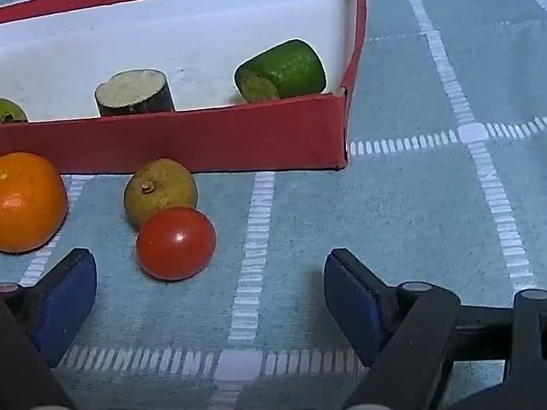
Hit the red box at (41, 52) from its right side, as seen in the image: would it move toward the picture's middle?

no

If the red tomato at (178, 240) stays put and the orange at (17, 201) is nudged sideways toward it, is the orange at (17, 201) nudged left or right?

right

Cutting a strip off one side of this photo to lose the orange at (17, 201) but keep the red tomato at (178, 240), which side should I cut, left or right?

left

